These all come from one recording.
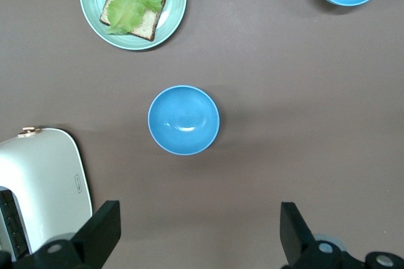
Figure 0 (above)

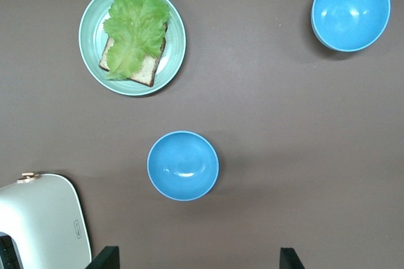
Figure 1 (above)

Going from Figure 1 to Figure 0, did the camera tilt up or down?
Down

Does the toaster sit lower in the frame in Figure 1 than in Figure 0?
Yes

